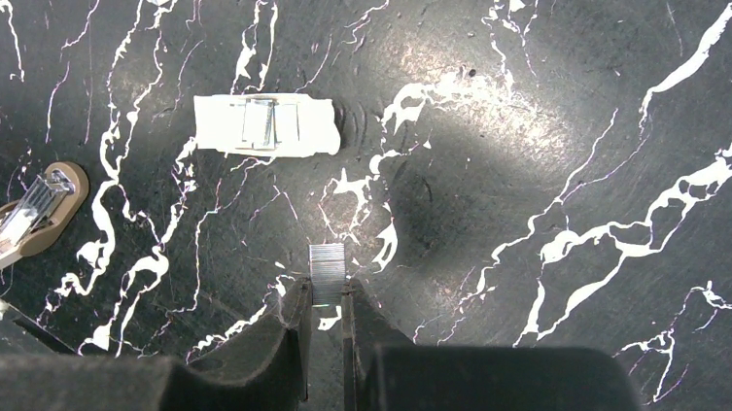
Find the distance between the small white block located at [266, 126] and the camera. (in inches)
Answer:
It's roughly 8.7 inches from the lens.
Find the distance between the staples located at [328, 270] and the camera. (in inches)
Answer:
It's roughly 5.7 inches from the lens.
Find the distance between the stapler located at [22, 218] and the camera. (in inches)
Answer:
It's roughly 10.3 inches from the lens.
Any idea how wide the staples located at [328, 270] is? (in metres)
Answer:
Maybe 0.012 metres.
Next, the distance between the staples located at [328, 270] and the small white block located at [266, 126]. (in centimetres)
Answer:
Close to 11.0 centimetres.
